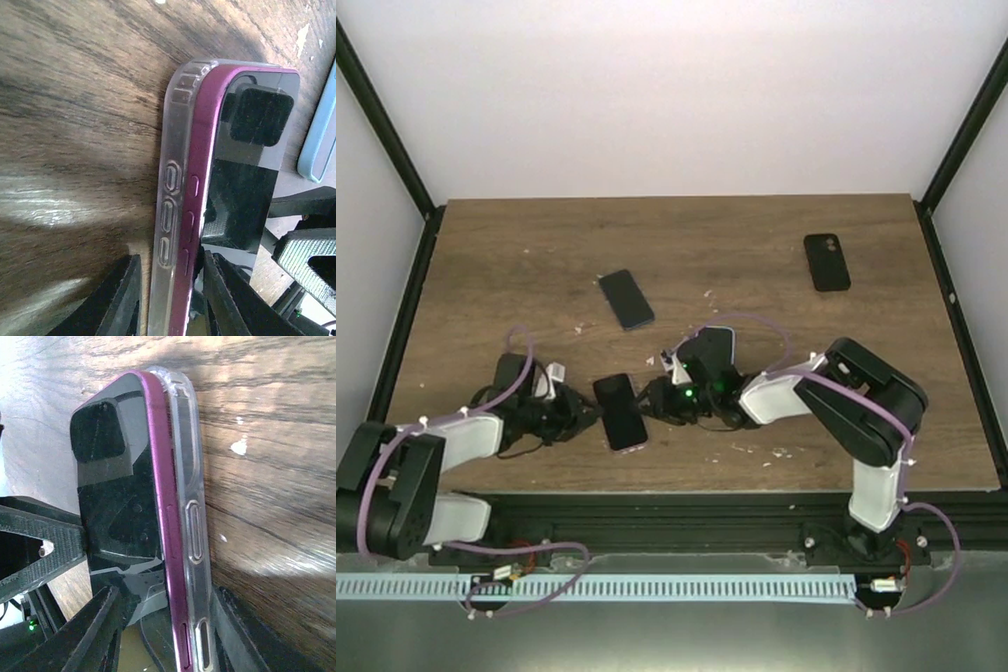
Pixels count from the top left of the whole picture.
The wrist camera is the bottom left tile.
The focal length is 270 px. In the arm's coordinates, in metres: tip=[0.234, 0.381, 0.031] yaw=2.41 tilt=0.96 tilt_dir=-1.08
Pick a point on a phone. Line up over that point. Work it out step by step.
Phone: at (121, 497)
Where the gripper would land: (166, 602)
Offset right in the picture: about -0.022 m
Offset up in the picture: about 0.035 m
Picture right, in the arm's axes = (cos(yaw), sin(yaw)) = (cos(2.41), sin(2.41)) = (-0.744, 0.668)
Picture up, in the arm's axes = (-sin(yaw), cos(yaw)) = (-0.668, -0.744)
Move = offset right * picture right + offset up * picture up = -0.022 * (-0.744, 0.668) + 0.035 * (-0.668, -0.744) = (-0.007, -0.041) m
Goal = tip + move = (0.234, 0.381) + (-0.007, -0.041) = (0.227, 0.340) m
Length of the move = sqrt((-0.007)^2 + (-0.041)^2) = 0.042 m
Lined up before the move (within 0.02 m)? 0.042 >= 0.02, so no
